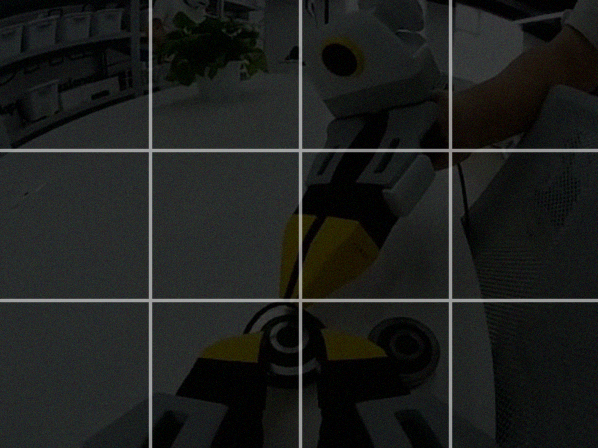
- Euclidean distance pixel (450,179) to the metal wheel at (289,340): 32.5cm
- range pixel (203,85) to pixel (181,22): 23.0cm
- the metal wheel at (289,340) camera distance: 12.4cm
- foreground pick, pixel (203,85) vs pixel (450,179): pixel (450,179)
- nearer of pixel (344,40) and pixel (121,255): pixel (344,40)
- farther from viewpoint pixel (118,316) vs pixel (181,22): pixel (181,22)
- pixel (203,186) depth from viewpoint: 29.9cm
